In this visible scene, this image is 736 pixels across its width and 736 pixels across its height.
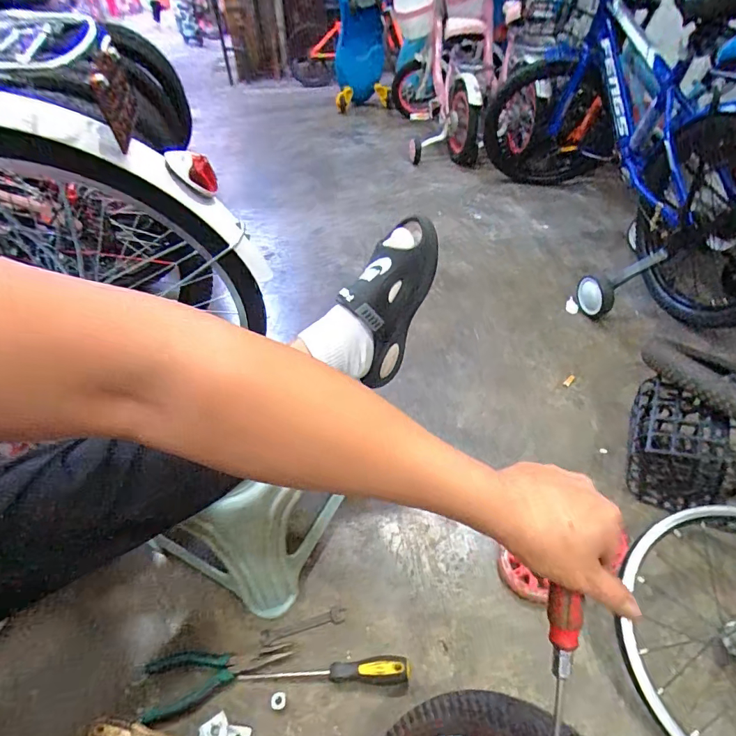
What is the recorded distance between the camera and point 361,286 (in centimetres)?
63.8

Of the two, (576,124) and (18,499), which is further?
(576,124)

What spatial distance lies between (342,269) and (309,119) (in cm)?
154.2

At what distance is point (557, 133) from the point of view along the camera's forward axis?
5.216 ft

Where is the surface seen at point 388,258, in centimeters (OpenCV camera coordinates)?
(2.9, -15.5, 61.3)

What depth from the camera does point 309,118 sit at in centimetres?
237.7

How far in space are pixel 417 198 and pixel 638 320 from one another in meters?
0.95

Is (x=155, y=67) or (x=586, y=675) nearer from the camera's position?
(x=586, y=675)

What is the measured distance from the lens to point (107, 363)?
0.21m

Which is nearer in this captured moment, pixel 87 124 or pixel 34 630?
pixel 87 124

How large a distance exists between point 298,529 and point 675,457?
1.976 feet

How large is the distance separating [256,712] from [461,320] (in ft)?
2.75

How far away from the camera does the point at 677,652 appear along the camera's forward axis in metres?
0.56

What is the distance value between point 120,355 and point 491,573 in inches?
25.23

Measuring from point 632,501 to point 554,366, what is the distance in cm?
33.0

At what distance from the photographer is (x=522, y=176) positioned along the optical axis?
1720 mm

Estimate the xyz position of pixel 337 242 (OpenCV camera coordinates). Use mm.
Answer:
(-101, -418, 1448)

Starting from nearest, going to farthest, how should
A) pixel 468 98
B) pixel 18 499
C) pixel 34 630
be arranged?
1. pixel 18 499
2. pixel 34 630
3. pixel 468 98

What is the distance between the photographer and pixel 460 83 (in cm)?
187.8

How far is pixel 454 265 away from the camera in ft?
4.08

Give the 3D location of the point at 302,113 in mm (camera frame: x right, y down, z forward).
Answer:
(-359, -1402, 2385)

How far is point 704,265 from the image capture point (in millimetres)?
1053

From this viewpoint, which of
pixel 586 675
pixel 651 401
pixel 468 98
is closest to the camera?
pixel 586 675
